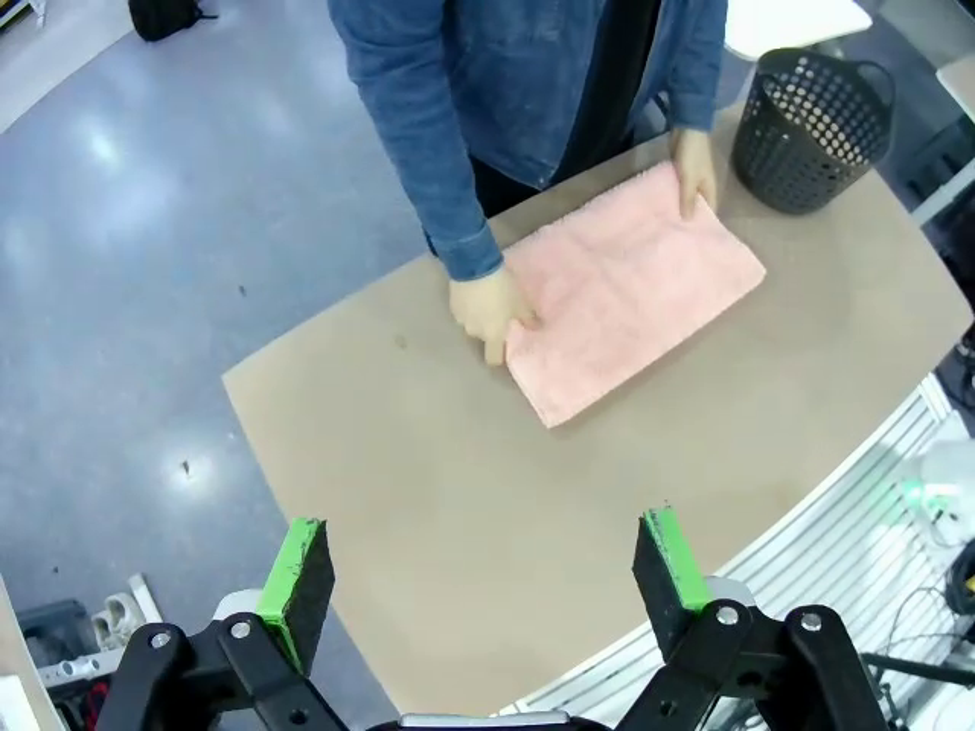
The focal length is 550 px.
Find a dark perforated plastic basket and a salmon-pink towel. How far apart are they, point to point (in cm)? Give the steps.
Dark perforated plastic basket: pixel (817, 121), depth ≈ 78.4 cm
Salmon-pink towel: pixel (620, 277), depth ≈ 74.9 cm
Offset in the image plane ≈ 50.8 cm
Depth offset = 78.4 - 74.9 = 3.5 cm
Total distance = sqrt(offset in the image plane^2 + depth offset^2) = sqrt(50.8^2 + 3.5^2) = 50.9 cm
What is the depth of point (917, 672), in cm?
54.7
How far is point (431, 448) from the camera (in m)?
0.721
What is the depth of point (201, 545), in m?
1.530
